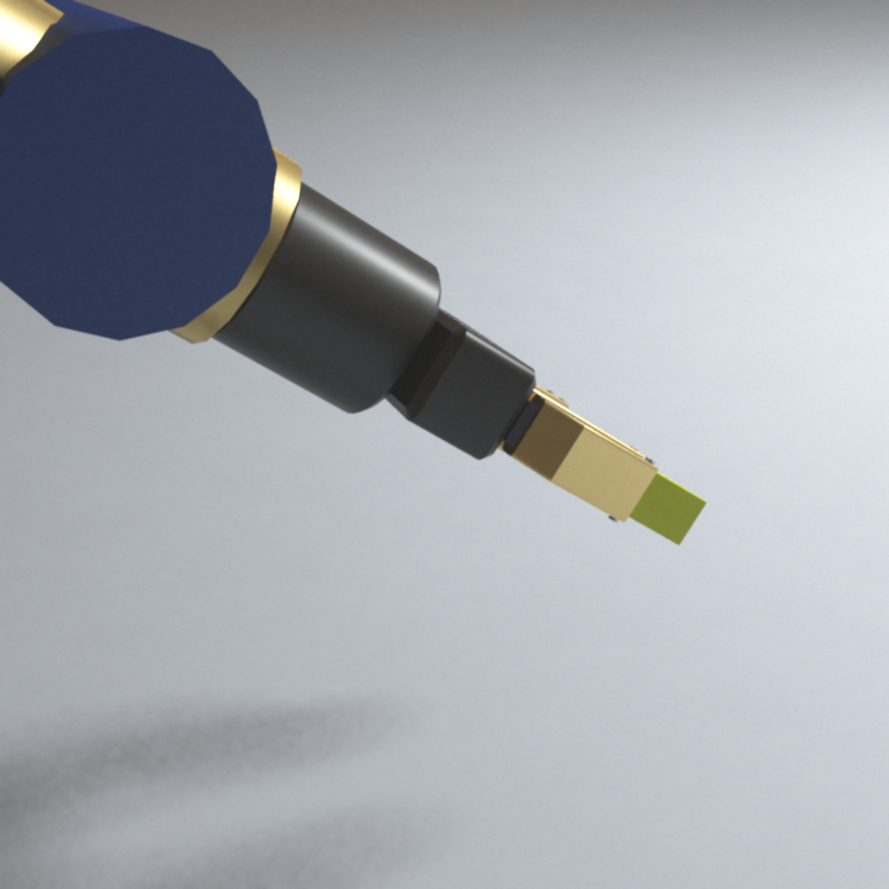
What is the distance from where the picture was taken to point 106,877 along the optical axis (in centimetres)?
57.2

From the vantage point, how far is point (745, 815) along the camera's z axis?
1.955ft

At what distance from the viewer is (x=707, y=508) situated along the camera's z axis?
84.9 centimetres

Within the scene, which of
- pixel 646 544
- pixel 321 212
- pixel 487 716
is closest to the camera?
pixel 321 212

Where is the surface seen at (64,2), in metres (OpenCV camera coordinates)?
(-0.139, -0.161, 0.508)

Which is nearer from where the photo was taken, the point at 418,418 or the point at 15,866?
the point at 418,418

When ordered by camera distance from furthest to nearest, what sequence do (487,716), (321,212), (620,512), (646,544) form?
1. (646,544)
2. (487,716)
3. (620,512)
4. (321,212)

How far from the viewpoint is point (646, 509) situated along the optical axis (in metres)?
0.581

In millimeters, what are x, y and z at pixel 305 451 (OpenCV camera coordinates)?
(-94, 4, 938)

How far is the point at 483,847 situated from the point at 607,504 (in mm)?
155

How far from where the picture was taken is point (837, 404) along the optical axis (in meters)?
0.985

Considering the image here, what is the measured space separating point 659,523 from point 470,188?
39.69 inches

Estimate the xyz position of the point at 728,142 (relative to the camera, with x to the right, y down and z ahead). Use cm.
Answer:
(34.7, -36.9, 170.4)

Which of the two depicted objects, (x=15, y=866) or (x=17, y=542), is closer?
(x=15, y=866)

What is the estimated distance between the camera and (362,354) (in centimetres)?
53.2

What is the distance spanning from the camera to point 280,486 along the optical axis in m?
0.891

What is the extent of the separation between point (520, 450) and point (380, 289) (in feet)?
0.272

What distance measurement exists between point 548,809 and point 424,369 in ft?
0.679

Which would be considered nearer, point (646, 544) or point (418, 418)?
point (418, 418)

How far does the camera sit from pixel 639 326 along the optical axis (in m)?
1.136

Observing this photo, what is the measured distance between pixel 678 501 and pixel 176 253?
23.5 cm

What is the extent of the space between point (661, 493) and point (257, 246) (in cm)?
20.0

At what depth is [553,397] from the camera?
0.639m
